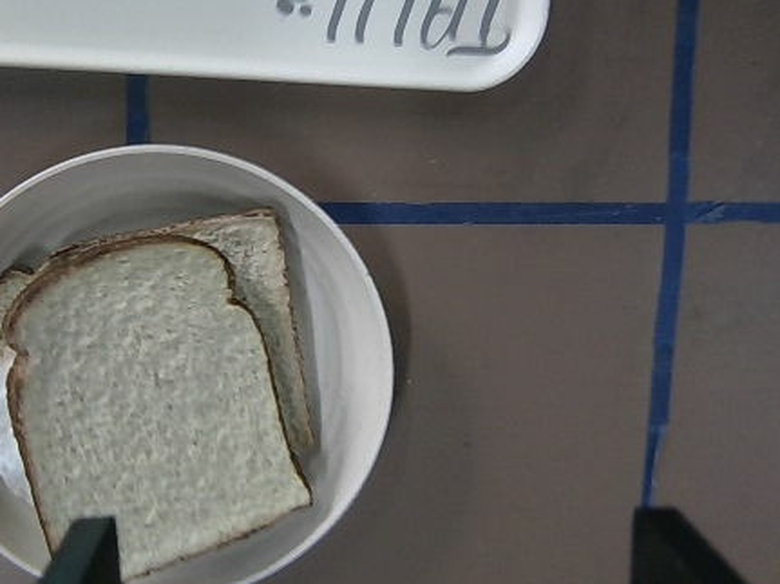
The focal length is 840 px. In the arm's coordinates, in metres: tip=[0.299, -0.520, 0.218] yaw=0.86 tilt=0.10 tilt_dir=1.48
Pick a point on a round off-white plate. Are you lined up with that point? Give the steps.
Round off-white plate: at (133, 187)
Spot straight below the gripper: (300, 334)
Error right in the picture ≈ -0.070 m
Error up in the picture ≈ 0.065 m
Picture right, in the arm's axes = (cos(yaw), sin(yaw)) = (cos(0.86), sin(0.86)) = (0.652, 0.758)
Picture up, in the arm's axes = (-sin(yaw), cos(yaw)) = (-0.758, 0.652)
Move = error right × picture right + error up × picture up = -0.070 × (0.652, 0.758) + 0.065 × (-0.758, 0.652) = (-0.095, -0.011) m
Goal = tip + move = (0.299, -0.520) + (-0.095, -0.011) = (0.204, -0.531) m
Length of the move = √((-0.095)² + (-0.011)²) = 0.096 m
Lined up (within 0.02 m)? 0.096 ≥ 0.02, so no
